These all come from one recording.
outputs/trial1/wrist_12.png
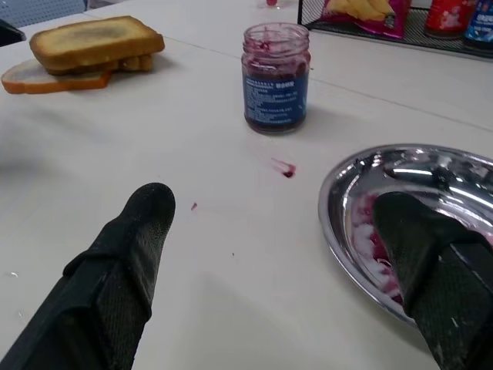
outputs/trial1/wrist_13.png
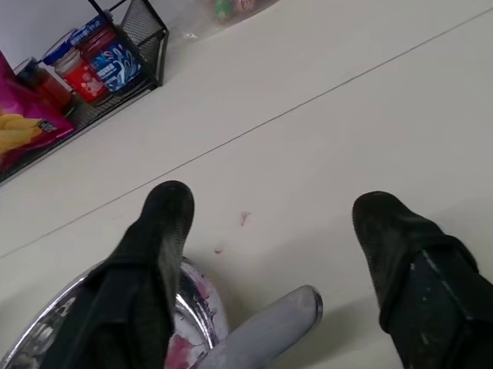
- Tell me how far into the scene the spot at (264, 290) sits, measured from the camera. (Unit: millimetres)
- 152 mm.
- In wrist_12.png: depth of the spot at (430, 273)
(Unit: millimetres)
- 73 mm.
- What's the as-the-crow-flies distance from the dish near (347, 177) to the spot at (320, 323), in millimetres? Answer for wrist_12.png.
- 100 mm.
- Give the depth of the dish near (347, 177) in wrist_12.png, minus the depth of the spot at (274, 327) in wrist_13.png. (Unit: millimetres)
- 109 mm.
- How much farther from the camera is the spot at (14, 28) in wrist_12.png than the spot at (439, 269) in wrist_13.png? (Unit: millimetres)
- 185 mm.
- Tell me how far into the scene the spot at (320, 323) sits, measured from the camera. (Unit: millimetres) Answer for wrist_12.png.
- 154 mm.
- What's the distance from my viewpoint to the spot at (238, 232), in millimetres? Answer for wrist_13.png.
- 184 mm.
